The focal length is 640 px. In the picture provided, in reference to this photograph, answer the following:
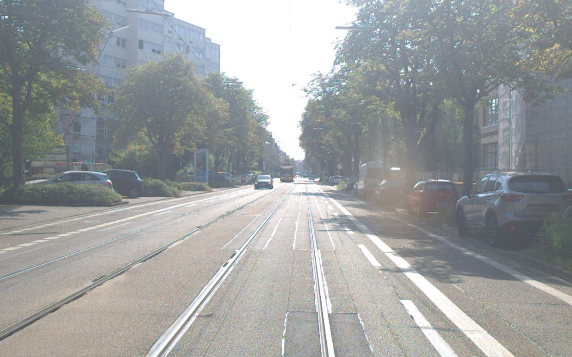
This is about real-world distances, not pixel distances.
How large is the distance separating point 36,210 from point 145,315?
1992 cm

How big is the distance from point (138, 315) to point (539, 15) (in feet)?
33.1

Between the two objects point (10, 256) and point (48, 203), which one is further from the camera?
point (48, 203)

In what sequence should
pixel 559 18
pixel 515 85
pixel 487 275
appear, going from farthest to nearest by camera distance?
pixel 515 85 > pixel 559 18 > pixel 487 275

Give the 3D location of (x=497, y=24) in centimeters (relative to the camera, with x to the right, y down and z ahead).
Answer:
(605, -422, 1810)

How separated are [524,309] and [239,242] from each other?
25.2ft

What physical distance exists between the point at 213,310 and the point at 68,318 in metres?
1.49

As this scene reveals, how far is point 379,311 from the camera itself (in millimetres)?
7179

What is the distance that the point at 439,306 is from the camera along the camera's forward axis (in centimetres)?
746

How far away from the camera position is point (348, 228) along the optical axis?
18.0 metres

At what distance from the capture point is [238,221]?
19.8 meters

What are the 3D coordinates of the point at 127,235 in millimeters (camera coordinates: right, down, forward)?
(-3781, 1293, 15648)

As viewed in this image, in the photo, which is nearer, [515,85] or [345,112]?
[515,85]

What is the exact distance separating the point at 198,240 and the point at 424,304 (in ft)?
25.1

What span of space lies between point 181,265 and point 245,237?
15.7 ft

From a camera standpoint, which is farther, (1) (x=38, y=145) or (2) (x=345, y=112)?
(2) (x=345, y=112)

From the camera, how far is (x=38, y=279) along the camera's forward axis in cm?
921

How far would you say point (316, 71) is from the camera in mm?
61822

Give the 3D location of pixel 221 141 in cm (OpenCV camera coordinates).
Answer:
(-755, -415, 7636)

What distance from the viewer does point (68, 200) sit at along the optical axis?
2824cm

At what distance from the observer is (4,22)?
2626cm

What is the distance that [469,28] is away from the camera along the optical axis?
18971 mm

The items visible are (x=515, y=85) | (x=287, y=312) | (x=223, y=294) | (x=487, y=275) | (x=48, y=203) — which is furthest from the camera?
(x=48, y=203)
